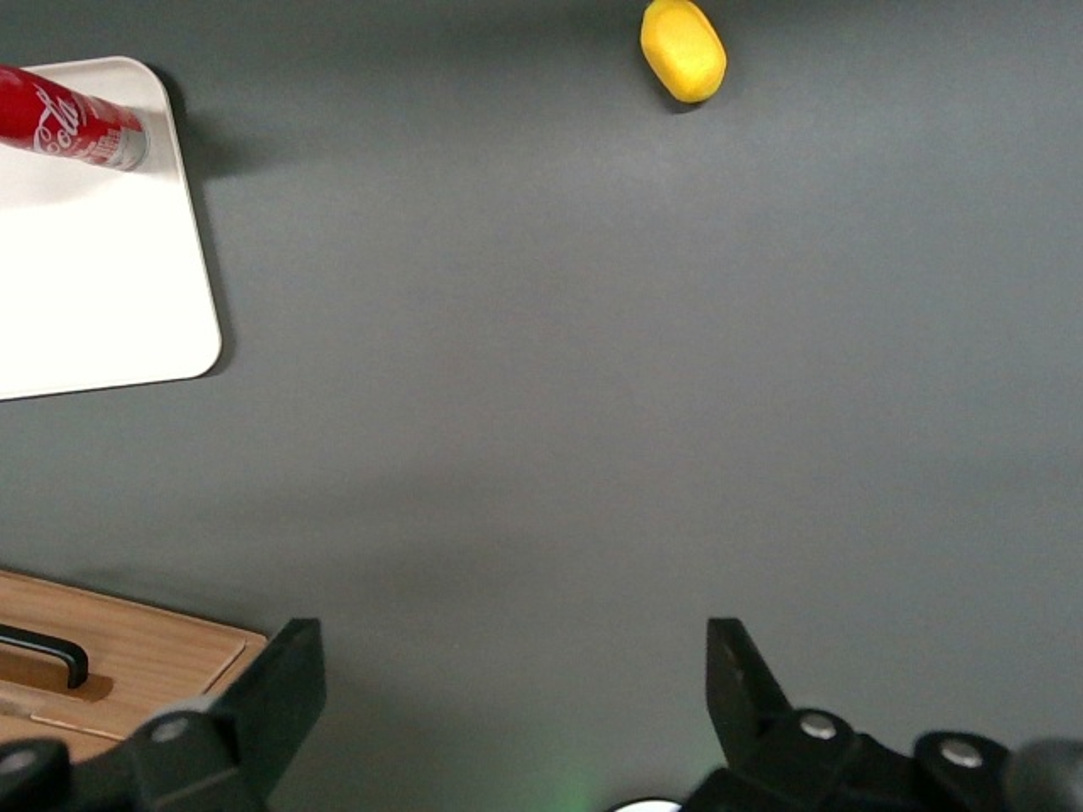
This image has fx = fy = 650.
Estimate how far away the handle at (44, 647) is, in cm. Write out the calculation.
Physical span: about 6.7 cm
Opposite edges: (14, 628), (87, 675)
Span in the image = sqrt((87 - 14)^2 + (675 - 628)^2) = 87 px
Distance from the camera = focal length * physical span / span in the image = 650 * 6.7 / 87 = 50.1 cm
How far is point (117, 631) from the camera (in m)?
0.586
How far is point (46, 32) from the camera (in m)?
0.534
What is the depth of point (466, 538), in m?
0.627
